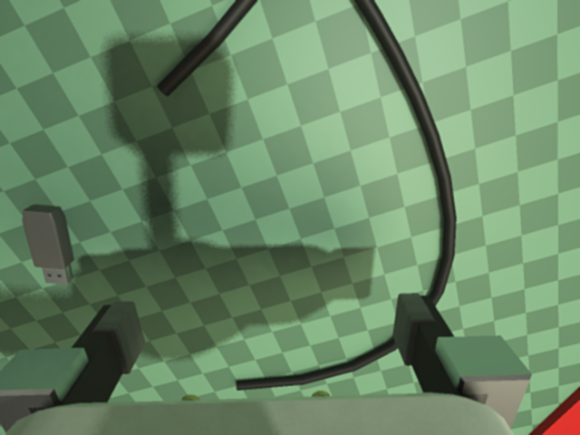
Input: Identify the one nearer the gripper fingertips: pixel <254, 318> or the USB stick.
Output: pixel <254, 318>
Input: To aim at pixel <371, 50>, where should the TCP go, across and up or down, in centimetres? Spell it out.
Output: right by five centimetres, then up by ten centimetres
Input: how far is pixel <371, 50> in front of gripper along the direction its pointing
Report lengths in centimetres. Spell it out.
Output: five centimetres
